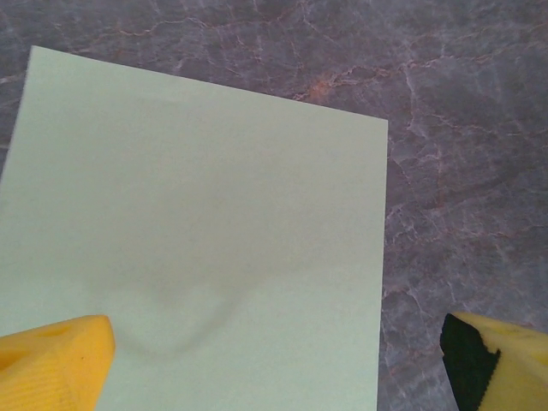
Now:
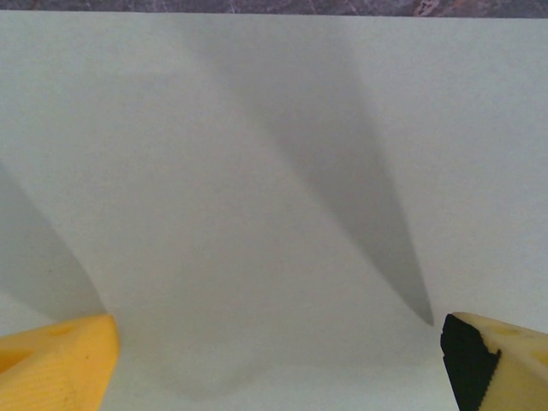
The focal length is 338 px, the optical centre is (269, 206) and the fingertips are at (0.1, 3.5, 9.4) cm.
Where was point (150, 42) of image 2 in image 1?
[168, 87]
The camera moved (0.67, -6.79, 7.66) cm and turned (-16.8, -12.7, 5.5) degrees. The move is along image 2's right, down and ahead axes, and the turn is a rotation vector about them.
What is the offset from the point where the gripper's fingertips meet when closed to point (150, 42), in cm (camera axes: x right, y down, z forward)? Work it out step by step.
Same point in image 1: (168, 87)
Lens distortion: small
Without the rotation = (168, 87) rotated by (16.8, 12.7, -5.5) degrees = (220, -23)
Disparity in x = 220 - 150 = 70 px
Pixels from centre = 220 - 269 = -49 px
Depth = (focal length * move right - pixels from centre * move ahead) / disparity = (338 * 0.67 - (-49) * 7.66) / 70 = (226.46 - (-375.34)) / 70 = 601.8 / 70 = 8.6 cm
Right of the camera = (x - centre x) * depth / focal length = (150 - 269) * 8.6 / 338 = -3.0 cm
Down from the camera = (y - centre y) * depth / focal length = (42 - 206) * 8.6 / 338 = -4.2 cm
From the fingertips = (right, down, depth) - fingertips = (-3.0, -4.2, 8.6) - (0.1, 3.5, 9.4) = (-3.1, -7.7, -0.8) cm
Is that point where the fingertips would close? no
